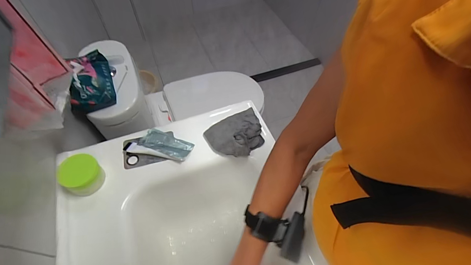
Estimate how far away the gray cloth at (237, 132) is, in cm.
55.1
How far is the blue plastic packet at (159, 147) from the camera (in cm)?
54.7
